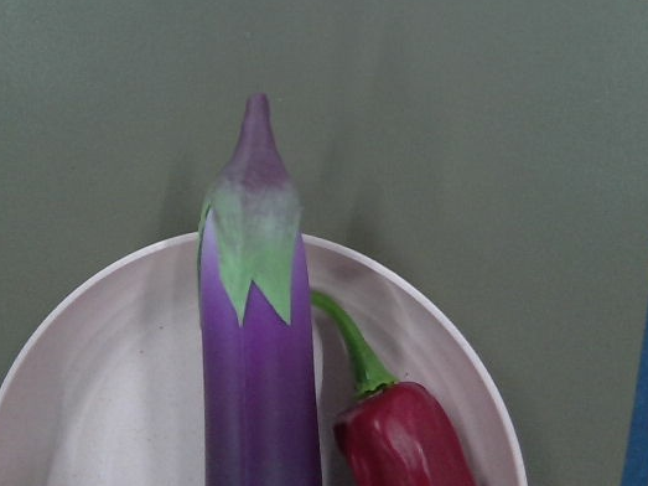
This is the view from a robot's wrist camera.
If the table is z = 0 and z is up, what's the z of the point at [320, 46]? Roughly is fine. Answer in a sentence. The point at [320, 46] is 0 centimetres above the table.
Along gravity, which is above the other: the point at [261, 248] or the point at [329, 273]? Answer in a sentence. Of the point at [261, 248] and the point at [329, 273], the point at [261, 248] is higher.
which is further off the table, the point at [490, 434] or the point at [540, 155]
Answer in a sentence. The one that's higher is the point at [490, 434].
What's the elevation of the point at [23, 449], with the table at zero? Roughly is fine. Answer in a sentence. The point at [23, 449] is 2 centimetres above the table.
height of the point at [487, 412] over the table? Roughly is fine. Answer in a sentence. The point at [487, 412] is 3 centimetres above the table.
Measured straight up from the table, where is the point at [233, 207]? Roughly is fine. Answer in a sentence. Measured up from the table, the point at [233, 207] is at 7 centimetres.
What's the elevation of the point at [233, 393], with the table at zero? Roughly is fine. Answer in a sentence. Relative to the table, the height of the point at [233, 393] is 6 centimetres.
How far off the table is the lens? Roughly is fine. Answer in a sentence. The lens's height over the table is 24 centimetres.
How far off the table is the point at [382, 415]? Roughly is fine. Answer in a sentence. Relative to the table, the height of the point at [382, 415] is 4 centimetres.
